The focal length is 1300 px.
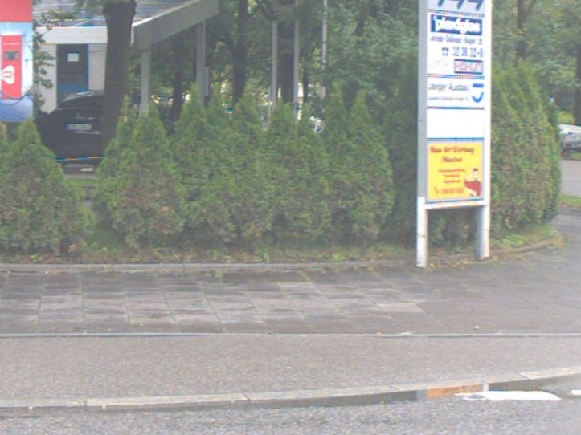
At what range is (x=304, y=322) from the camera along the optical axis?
10.3 m

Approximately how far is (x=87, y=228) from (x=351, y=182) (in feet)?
8.81

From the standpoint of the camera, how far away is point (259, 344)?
9.36m

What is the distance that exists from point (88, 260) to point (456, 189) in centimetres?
388

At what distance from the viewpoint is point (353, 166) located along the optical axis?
13.2 m

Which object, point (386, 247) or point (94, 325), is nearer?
point (94, 325)

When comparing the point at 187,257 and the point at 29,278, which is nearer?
the point at 29,278

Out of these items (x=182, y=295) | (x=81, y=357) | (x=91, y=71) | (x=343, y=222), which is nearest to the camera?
(x=81, y=357)

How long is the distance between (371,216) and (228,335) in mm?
3881

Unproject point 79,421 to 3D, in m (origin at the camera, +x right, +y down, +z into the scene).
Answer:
(-1.20, 1.11, 7.35)

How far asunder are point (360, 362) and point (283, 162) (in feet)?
14.2

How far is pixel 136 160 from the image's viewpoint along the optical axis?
41.1ft

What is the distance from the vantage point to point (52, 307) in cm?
1059

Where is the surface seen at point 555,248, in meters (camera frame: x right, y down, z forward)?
(3.00, 0.33, 15.01)

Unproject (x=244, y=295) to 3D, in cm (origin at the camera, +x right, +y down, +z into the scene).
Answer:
(-40, 64, 1130)

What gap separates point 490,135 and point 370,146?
4.66 ft

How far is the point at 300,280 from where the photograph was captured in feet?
39.8

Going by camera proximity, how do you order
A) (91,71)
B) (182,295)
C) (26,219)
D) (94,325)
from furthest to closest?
(91,71) → (26,219) → (182,295) → (94,325)

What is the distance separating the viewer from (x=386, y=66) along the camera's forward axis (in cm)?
1561

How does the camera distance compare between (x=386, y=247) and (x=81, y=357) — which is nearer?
(x=81, y=357)

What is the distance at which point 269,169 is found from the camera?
506 inches

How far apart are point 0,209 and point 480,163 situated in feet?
16.6

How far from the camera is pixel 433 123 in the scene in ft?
43.4
